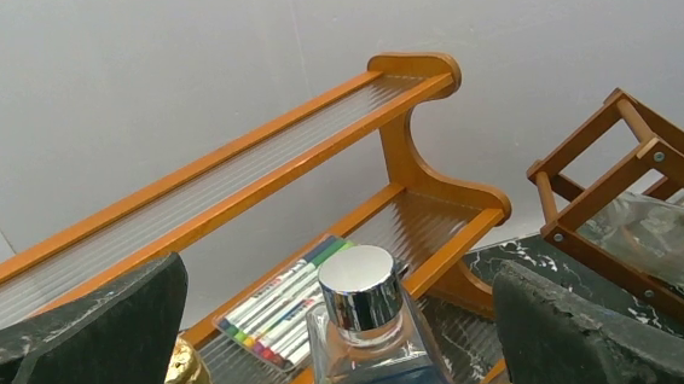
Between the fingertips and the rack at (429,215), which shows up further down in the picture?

The fingertips

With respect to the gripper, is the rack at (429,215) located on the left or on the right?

Right

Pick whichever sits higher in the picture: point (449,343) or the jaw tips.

The jaw tips

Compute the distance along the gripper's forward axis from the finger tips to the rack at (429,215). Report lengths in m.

Approximately 0.260 m

